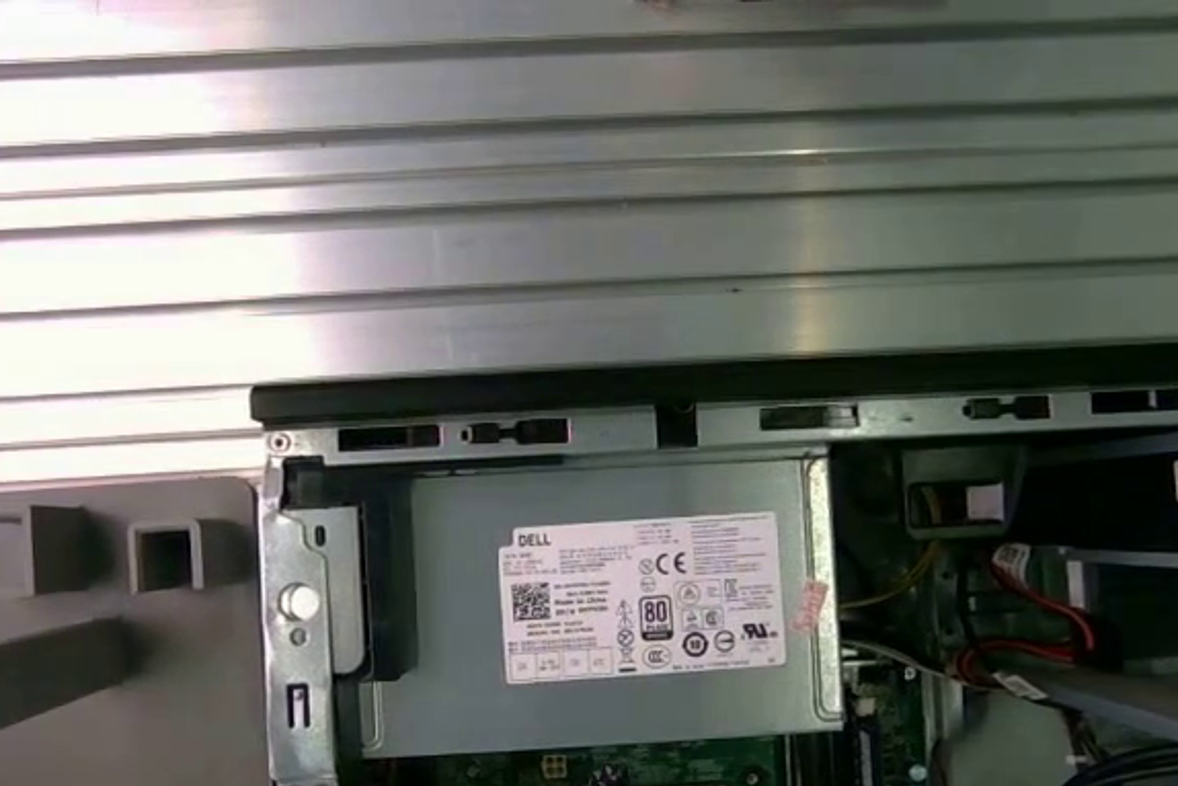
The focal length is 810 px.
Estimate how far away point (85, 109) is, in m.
0.381
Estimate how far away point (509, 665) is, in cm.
22.2
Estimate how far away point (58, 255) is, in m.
0.379
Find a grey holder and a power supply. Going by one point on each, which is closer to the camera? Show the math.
Grey holder: at (62, 678), depth ≈ 31.9 cm
Power supply: at (594, 616), depth ≈ 22.3 cm
Compare the depths: 22.3 < 31.9
Answer: power supply
